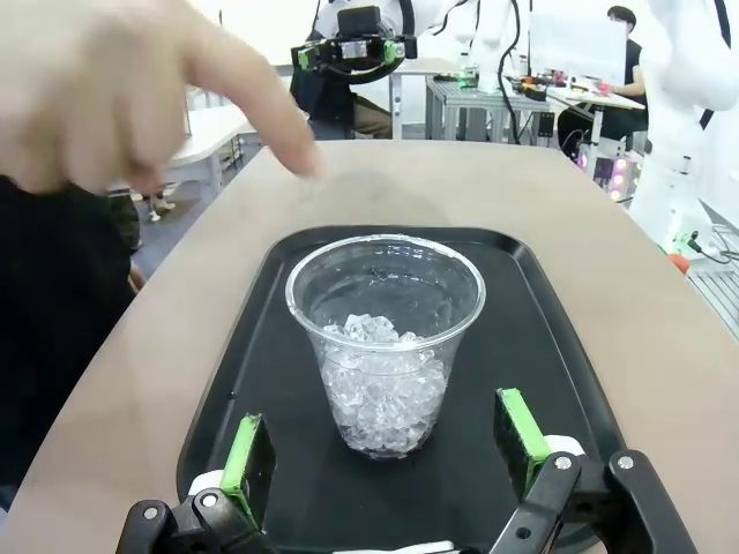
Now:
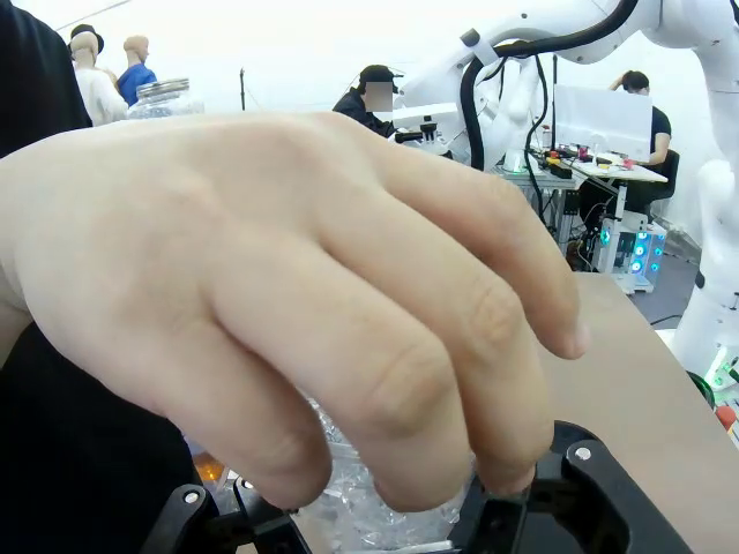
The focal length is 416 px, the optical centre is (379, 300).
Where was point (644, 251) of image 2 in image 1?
[623, 180]
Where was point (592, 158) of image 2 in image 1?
[567, 83]
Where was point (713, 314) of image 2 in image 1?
[664, 180]
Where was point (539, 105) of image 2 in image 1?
[512, 29]
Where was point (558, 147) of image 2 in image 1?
[535, 75]
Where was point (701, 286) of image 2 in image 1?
[650, 153]
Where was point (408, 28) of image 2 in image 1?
out of view
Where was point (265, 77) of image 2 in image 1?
[242, 16]
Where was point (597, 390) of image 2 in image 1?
[530, 217]
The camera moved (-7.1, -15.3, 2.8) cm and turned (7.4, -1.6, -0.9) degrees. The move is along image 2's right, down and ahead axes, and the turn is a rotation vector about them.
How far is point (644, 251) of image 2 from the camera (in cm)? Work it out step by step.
Match in image 1: (623, 180)
Lens distortion: too large to triangulate
Depth ≈ 243.6 cm
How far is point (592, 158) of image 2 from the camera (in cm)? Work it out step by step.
Match in image 1: (567, 83)
Lens distortion: too large to triangulate
Depth ≈ 217.1 cm
